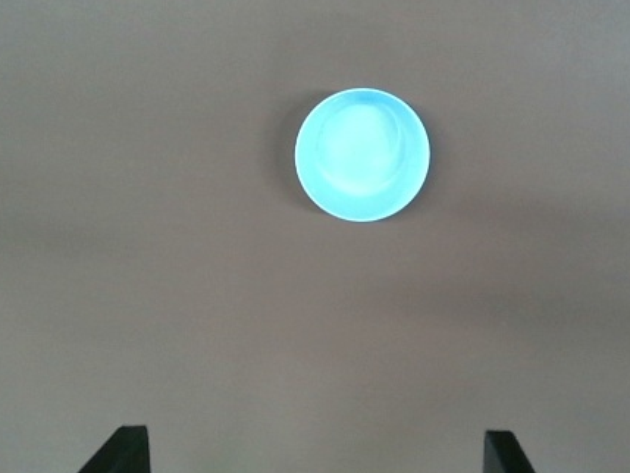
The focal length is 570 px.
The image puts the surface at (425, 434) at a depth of 0.65 metres.
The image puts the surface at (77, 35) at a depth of 0.52 metres.
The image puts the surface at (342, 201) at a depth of 0.54 metres.
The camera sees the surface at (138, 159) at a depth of 0.56 metres.
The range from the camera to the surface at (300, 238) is 0.58 metres.
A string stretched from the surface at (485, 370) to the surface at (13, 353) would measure 0.51 metres.
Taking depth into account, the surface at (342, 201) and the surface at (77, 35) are 0.28 metres apart.
